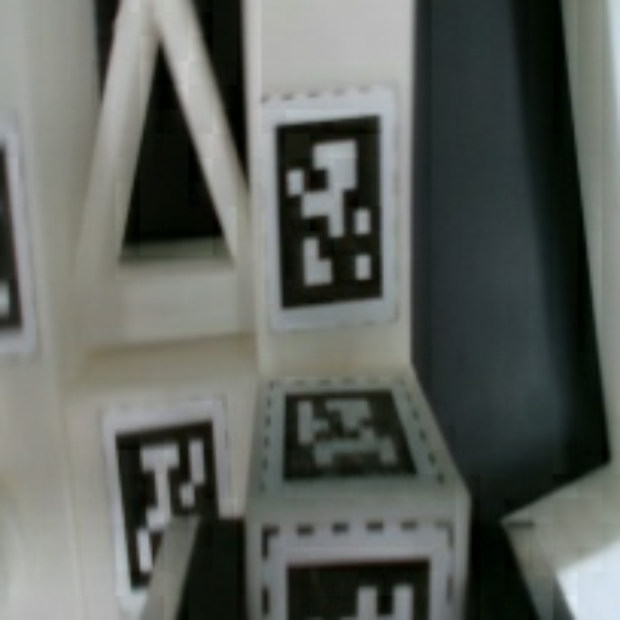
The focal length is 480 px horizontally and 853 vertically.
- measured depth of pixel (332, 615): 66 mm
- sensor-to-pixel (585, 278) distance: 192 mm
- farther object (pixel (591, 171) | pixel (141, 545)): pixel (591, 171)
- pixel (399, 92) camera depth: 93 mm
- sensor-to-pixel (375, 585) distance: 65 mm
- distance from camera to pixel (600, 250): 178 mm
